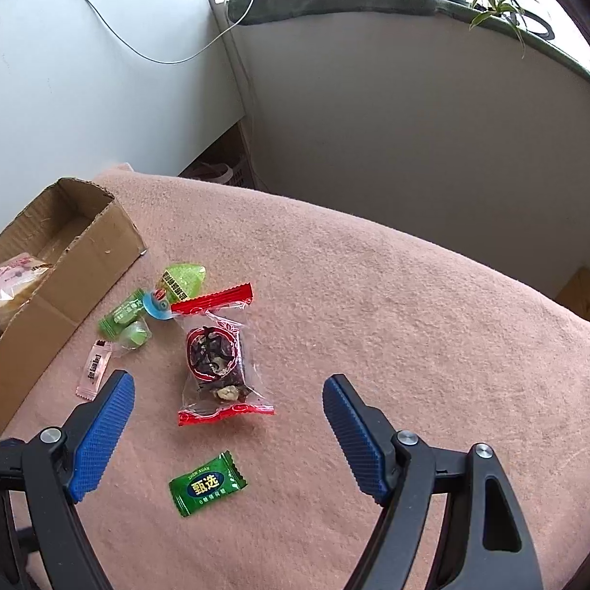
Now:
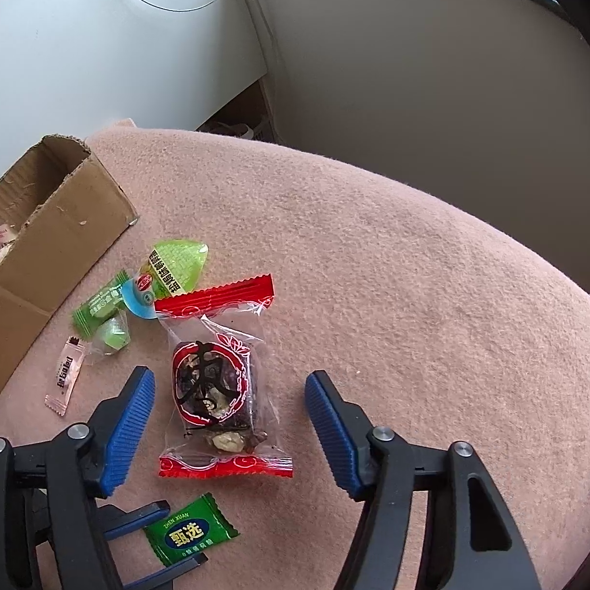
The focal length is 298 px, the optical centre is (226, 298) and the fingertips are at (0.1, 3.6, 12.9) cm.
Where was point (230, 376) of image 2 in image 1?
[226, 347]
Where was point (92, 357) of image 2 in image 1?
[119, 352]
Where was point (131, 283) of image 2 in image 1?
[150, 295]
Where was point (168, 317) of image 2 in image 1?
[181, 315]
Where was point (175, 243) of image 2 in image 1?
[181, 266]
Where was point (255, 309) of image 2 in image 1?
[241, 306]
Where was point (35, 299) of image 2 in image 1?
[67, 311]
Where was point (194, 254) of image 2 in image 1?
[196, 273]
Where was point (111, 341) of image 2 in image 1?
[135, 338]
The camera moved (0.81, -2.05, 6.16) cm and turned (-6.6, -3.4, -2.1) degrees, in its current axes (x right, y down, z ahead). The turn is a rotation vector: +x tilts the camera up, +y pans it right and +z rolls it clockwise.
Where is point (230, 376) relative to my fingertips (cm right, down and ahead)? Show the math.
Match in image 1: (226, 347)
Lens distortion: small
Corrected for the turn = (226, 347) rotated by (6.6, 3.4, 2.1) degrees = (242, 313)
Disparity in y = 313 − 376 = -63 px
Pixels from centre = 313 − 298 = 15 px
Depth = (focal length × move down − pixels from centre × move ahead) ÷ disparity = (298 × (-2.05) − 15 × 6.16) ÷ (-63) = (-610.9 − 92.4) ÷ (-63) = -703.3 ÷ (-63) = 11.2 cm
Right of the camera = (x − centre x) × depth ÷ focal length = (230 − 226) × 11.2 ÷ 298 = 0.2 cm
Down from the camera = (y − centre y) × depth ÷ focal length = (376 − 298) × 11.2 ÷ 298 = 2.9 cm
Offset = (right, down, depth) − fingertips = (0.2, 2.9, 11.2) − (0.1, 3.6, 12.9) = (0.1, -0.7, -1.7) cm
Is that point where the fingertips would close? maybe
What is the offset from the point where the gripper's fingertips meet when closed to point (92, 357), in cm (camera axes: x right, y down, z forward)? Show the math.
Match in image 1: (119, 352)
Lens distortion: large, but it has little effect on this depth
Corrected for the turn = (119, 352) rotated by (6.6, 3.4, 2.1) degrees = (139, 313)
Disparity in x = 139 − 92 = 47 px
Pixels from centre = 139 − 226 = -87 px
Depth = (focal length × move right − pixels from centre × move ahead) ÷ disparity = (298 × 0.81 − (-87) × 6.16) ÷ 47 = (241.38 − (-535.92)) ÷ 47 = 777.3 ÷ 47 = 16.5 cm
Right of the camera ≈ -8.1 cm
Down from the camera ≈ 3.6 cm
Offset = (right, down, depth) − fingertips = (-8.1, 3.6, 16.5) − (0.1, 3.6, 12.9) = (-8.2, 0.0, 3.6) cm
Is that point where the fingertips would close? no
